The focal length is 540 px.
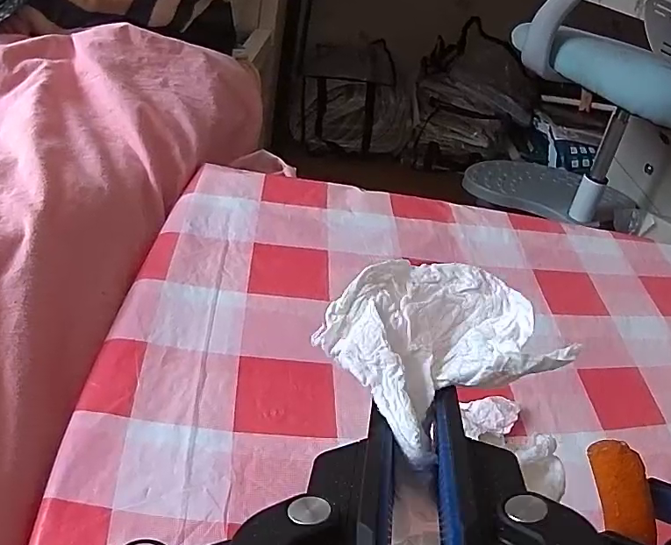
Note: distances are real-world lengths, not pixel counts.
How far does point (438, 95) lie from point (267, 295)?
3.961ft

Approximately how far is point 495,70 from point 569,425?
4.628ft

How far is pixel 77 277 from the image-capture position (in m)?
0.321

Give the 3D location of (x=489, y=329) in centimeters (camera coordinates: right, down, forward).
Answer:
(3.9, 1.5, 13.4)

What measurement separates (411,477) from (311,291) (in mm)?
274

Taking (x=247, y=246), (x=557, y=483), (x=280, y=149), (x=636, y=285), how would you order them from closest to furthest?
(x=557, y=483)
(x=247, y=246)
(x=636, y=285)
(x=280, y=149)

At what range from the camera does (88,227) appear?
34.8 cm

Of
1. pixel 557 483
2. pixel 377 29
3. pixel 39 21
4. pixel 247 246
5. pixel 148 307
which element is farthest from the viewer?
pixel 377 29

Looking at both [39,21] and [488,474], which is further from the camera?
[39,21]

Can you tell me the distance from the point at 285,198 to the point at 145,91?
0.190 metres

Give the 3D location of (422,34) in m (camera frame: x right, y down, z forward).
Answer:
(0.252, -0.733, 1.536)

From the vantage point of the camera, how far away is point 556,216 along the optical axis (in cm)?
99.0

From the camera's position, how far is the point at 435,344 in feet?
0.424

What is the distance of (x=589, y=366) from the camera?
351mm

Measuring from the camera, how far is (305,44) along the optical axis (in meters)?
1.567

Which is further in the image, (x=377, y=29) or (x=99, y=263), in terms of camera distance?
(x=377, y=29)

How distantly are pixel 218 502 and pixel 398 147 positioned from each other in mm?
1315

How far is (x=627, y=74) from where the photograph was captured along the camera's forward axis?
2.150ft

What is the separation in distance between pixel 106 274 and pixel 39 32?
37.6 centimetres

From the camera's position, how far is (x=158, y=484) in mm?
244

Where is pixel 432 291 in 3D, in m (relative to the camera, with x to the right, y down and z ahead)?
(0.025, 0.005, 0.137)

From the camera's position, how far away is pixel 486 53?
148.3 centimetres
